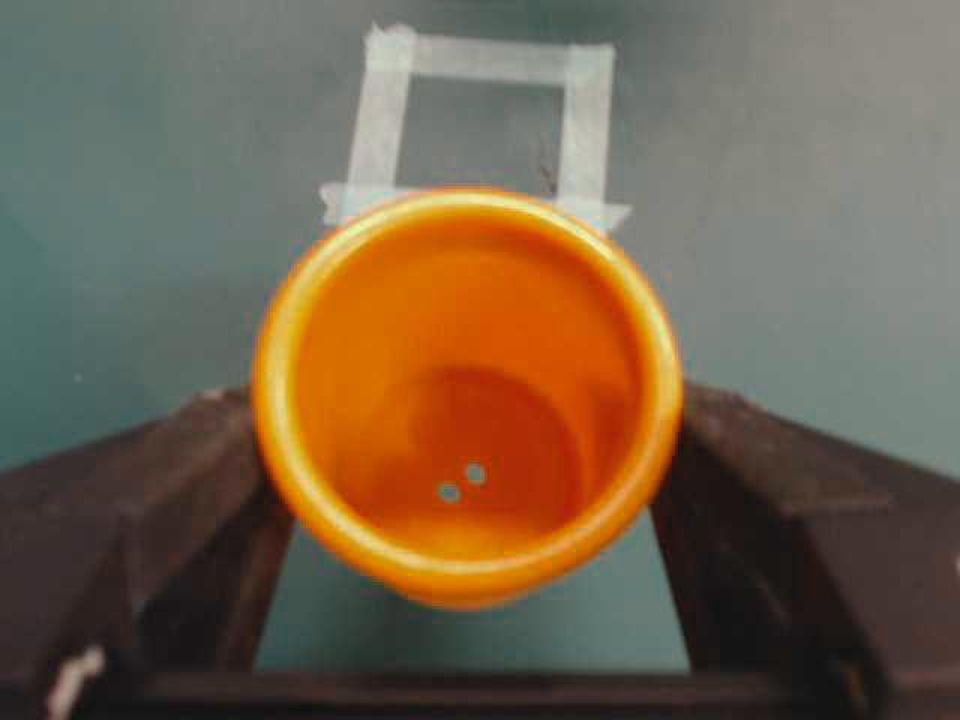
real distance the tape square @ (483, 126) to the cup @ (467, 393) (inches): 3.4
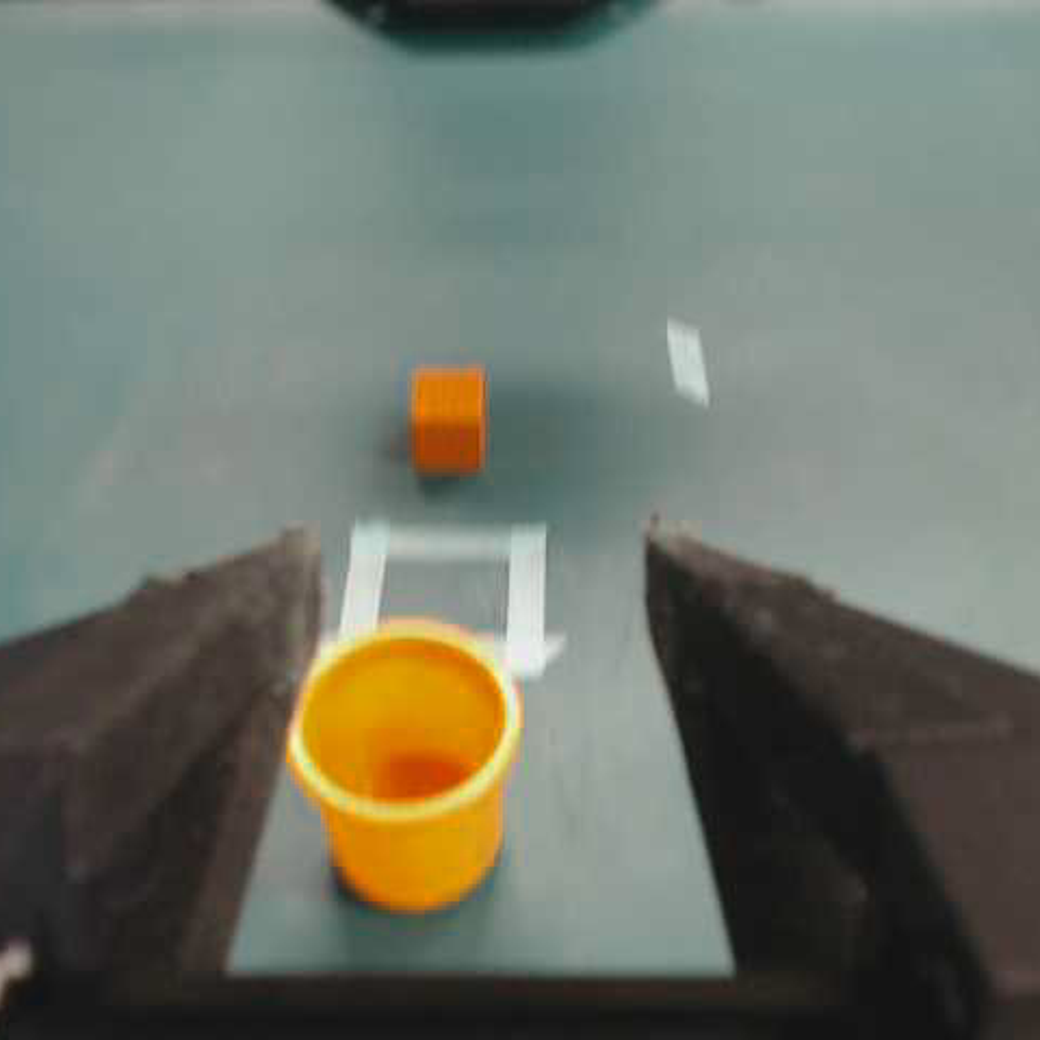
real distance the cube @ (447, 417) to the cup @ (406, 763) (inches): 5.7
